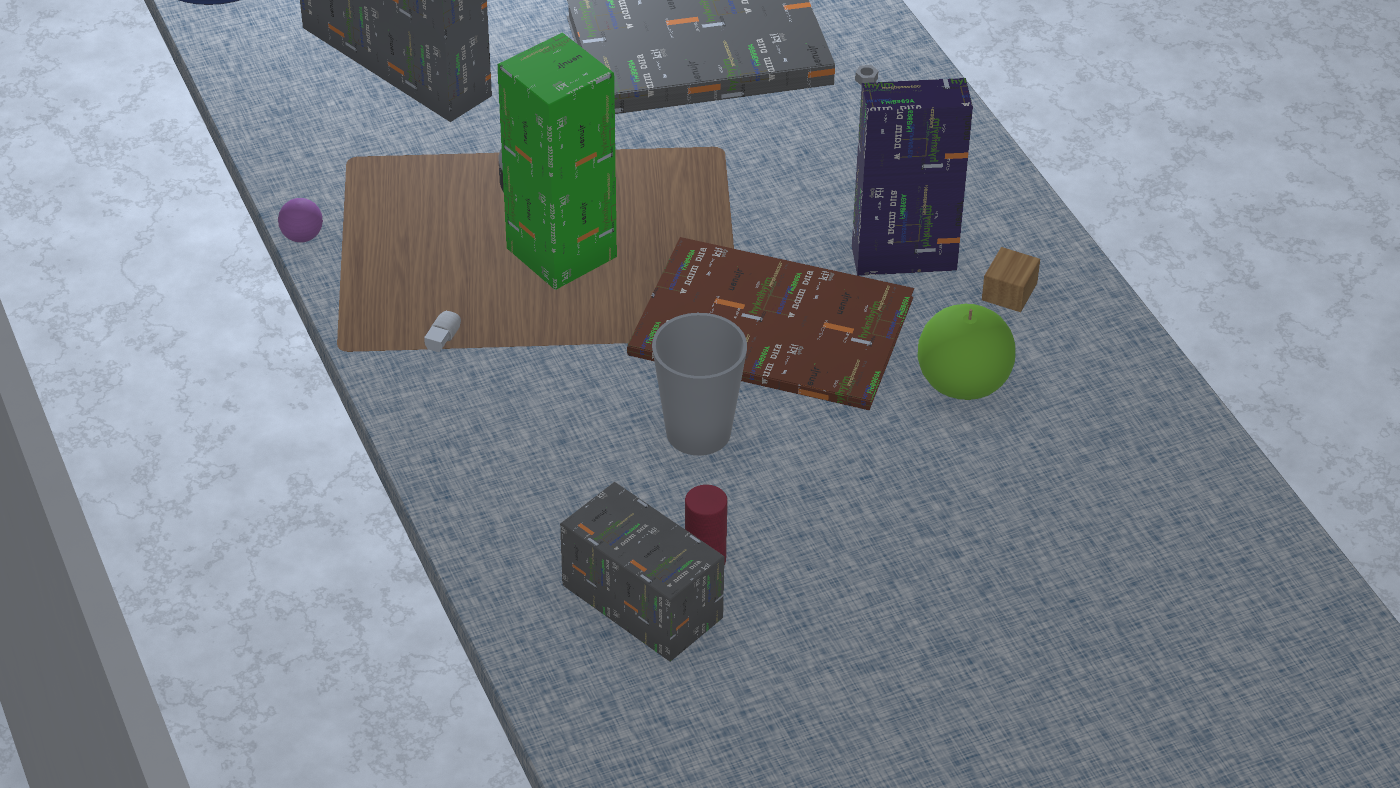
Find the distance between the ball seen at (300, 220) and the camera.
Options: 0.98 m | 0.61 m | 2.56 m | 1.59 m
2.56 m
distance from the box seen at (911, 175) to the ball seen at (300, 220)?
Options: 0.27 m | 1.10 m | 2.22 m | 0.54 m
0.54 m
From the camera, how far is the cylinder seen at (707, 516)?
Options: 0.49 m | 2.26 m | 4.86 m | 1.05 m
2.26 m
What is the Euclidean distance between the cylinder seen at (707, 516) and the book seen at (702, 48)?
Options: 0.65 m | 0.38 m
0.65 m
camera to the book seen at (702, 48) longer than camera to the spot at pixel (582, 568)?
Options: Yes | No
Yes
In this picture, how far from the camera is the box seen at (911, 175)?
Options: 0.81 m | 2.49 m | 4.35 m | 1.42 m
2.49 m
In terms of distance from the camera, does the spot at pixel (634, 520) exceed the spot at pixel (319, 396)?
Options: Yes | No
No
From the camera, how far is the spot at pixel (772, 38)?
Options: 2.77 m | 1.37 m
2.77 m
